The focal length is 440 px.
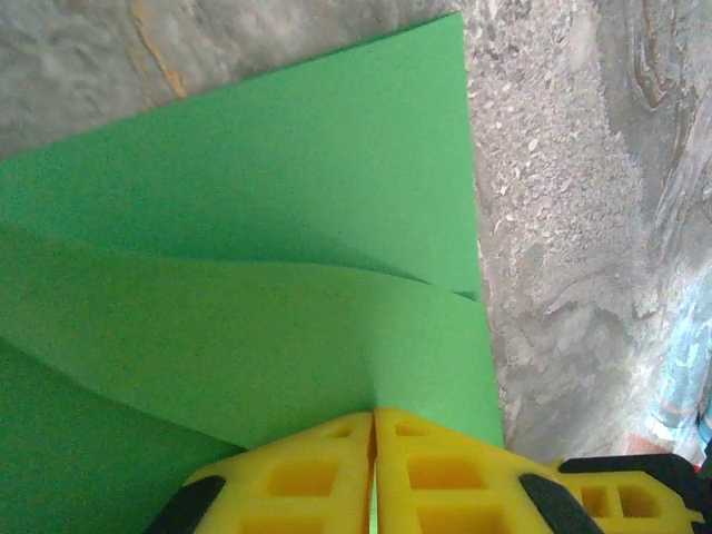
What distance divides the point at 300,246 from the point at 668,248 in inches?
7.78

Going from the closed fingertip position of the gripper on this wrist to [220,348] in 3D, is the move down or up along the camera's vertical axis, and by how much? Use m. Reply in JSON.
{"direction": "up", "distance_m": 0.023}

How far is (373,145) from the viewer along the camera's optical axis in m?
0.071

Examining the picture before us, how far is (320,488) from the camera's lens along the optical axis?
6.9 cm

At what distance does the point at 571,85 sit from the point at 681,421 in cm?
39.3

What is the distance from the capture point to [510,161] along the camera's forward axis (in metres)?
0.098

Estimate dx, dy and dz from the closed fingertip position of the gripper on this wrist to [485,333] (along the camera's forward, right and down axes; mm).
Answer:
(15, 29, -19)

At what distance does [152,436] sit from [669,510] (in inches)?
5.53

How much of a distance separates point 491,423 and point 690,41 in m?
0.141

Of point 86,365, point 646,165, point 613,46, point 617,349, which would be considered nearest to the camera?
point 86,365

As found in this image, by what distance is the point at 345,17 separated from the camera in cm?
6.2

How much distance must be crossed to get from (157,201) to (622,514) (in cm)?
15.2

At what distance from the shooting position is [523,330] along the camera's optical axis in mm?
127

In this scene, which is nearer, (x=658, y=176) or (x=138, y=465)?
(x=138, y=465)

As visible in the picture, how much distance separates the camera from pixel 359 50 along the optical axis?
6.4 cm

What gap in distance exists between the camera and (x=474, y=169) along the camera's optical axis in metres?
0.091

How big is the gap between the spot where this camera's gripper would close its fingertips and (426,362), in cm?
2.0

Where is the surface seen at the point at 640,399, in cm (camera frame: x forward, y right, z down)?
(25.1, 16.2, 7.7)

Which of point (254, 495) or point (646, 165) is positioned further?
point (646, 165)

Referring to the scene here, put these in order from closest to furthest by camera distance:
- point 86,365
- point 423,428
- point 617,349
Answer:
point 86,365 → point 423,428 → point 617,349

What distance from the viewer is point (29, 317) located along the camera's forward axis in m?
0.048

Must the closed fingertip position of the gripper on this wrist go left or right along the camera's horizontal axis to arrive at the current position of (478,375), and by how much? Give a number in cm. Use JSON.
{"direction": "right", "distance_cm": 2.9}

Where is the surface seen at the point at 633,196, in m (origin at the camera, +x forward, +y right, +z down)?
(0.152, 0.096, -0.025)

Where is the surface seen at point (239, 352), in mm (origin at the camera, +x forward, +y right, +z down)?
(67, -19, 13)

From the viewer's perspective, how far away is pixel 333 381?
81 millimetres

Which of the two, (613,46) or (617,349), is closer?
(613,46)

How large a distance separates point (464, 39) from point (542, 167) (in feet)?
0.140
